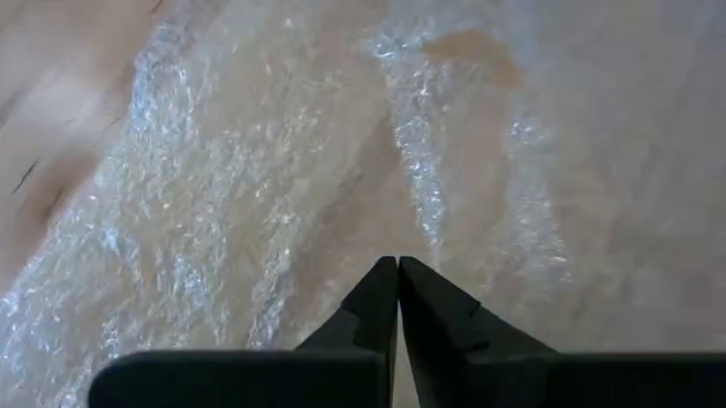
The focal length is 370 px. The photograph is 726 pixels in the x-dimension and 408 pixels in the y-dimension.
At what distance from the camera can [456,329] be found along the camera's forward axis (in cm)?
6.4

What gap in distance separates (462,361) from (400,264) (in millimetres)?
43

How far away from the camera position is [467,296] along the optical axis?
78 millimetres

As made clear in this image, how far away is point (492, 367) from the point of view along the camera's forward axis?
0.157 feet

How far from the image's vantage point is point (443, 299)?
76 millimetres

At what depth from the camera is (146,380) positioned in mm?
35

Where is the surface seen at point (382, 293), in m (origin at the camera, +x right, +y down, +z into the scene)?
(0.004, 0.019, 0.079)

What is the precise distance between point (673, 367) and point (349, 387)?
30 millimetres

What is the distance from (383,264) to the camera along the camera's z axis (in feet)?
0.32

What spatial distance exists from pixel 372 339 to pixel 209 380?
31mm

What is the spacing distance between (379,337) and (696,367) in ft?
0.13

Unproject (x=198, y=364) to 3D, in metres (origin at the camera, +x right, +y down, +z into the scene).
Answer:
(-0.015, 0.015, 0.034)

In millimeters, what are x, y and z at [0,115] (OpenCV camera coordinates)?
(-168, -41, 173)

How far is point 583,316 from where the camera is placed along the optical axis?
0.437 ft

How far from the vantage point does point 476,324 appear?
6.5 centimetres

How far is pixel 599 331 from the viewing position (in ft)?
0.43
